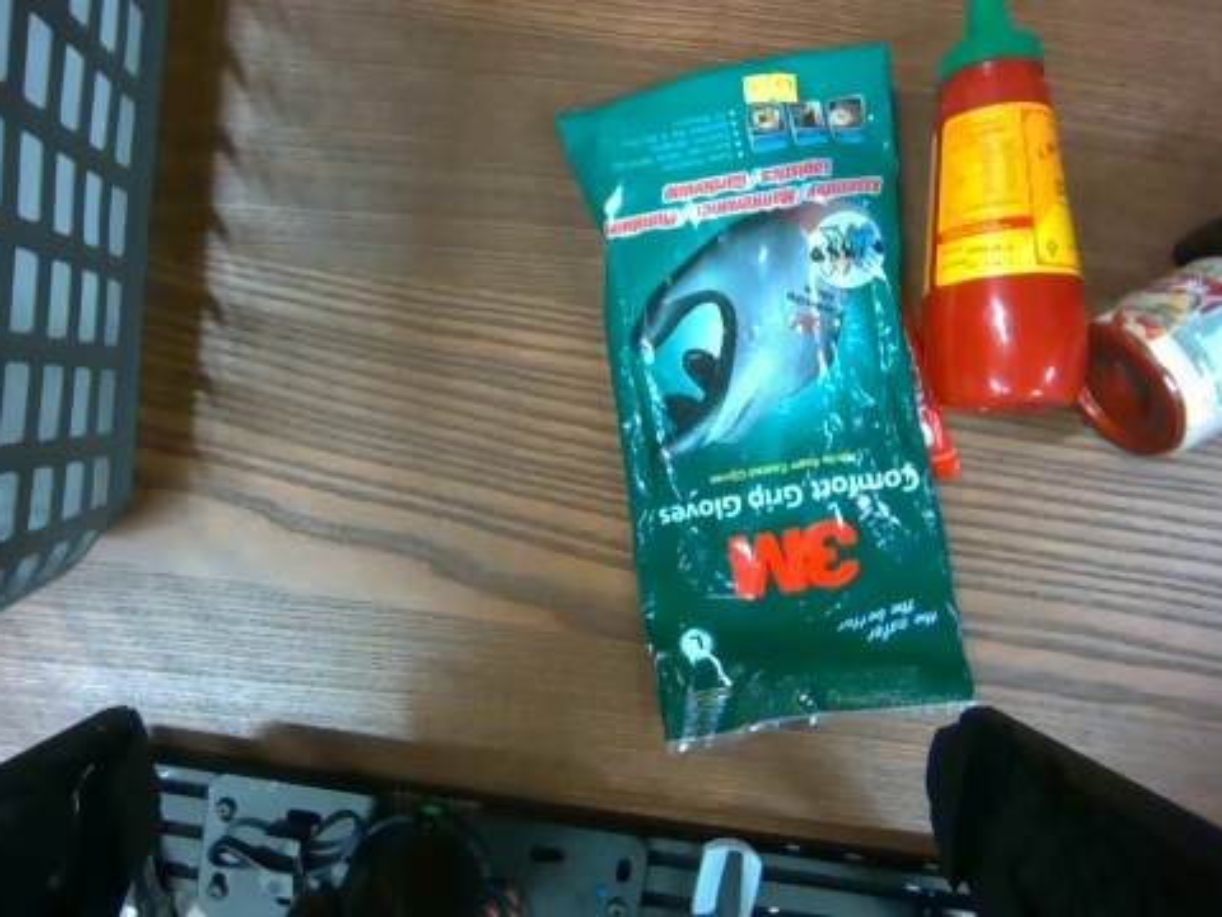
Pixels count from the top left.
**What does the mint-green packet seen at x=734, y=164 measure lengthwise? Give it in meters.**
0.282 meters

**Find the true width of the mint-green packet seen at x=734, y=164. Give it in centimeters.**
12.6 centimeters

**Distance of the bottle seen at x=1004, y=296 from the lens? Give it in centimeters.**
32.3 centimeters

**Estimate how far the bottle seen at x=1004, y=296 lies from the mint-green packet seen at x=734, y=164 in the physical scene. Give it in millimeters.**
119 millimeters

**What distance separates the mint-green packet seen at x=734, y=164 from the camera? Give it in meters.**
0.340 meters

